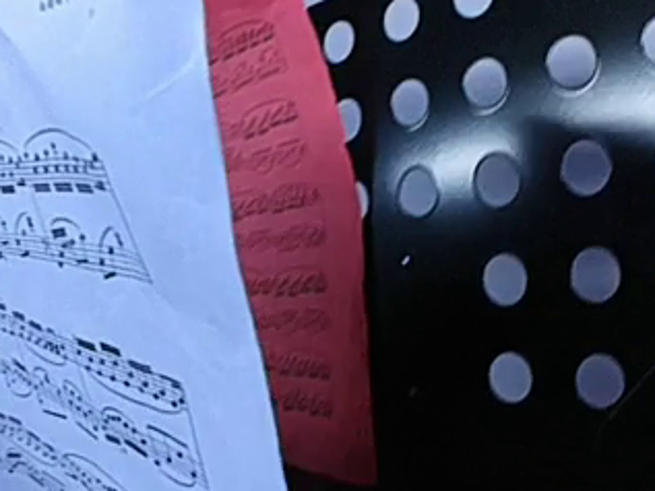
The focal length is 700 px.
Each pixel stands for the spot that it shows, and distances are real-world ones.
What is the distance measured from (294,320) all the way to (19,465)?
0.607 feet

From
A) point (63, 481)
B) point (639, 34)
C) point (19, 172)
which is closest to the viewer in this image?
point (19, 172)

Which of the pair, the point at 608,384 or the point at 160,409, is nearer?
the point at 160,409

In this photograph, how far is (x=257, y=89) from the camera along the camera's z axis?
372 mm

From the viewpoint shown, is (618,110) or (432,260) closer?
(618,110)

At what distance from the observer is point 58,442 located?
0.205 metres

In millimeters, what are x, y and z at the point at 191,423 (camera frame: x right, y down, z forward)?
(-34, 44, 167)

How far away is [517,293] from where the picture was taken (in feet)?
0.928

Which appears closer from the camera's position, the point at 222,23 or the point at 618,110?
the point at 618,110

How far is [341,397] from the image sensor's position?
35.4cm

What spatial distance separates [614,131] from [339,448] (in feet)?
0.688

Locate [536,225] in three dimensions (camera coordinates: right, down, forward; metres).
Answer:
(0.085, -0.008, 0.277)

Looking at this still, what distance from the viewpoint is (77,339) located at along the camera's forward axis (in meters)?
0.188

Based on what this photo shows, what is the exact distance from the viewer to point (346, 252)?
13.79 inches

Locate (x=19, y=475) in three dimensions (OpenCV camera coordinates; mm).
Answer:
(-110, 81, 224)

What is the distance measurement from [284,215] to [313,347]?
0.241 feet

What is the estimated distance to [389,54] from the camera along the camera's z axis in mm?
325

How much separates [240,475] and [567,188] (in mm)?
175

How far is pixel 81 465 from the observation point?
7.91 inches

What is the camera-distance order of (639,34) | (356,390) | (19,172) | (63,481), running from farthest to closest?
(356,390)
(639,34)
(63,481)
(19,172)

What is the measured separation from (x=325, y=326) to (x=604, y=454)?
0.160 metres

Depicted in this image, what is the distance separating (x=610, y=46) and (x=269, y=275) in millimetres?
224

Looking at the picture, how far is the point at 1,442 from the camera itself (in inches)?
8.89
